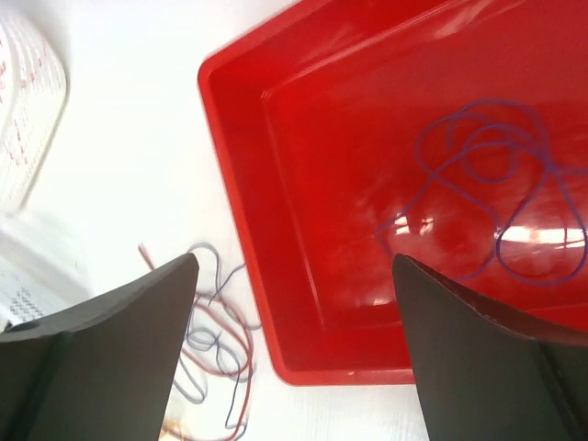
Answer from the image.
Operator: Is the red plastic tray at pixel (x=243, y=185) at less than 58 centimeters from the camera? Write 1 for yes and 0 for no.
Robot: 1
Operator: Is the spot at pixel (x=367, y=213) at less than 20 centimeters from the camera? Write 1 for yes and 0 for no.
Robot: 0
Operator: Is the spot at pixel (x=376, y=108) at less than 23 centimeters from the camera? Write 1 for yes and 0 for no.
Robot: 0
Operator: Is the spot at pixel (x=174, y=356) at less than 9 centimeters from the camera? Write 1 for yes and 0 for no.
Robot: 0
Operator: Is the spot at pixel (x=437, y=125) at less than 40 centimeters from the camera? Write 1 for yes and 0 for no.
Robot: 1
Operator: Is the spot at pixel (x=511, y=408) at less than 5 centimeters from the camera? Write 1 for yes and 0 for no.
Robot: 0
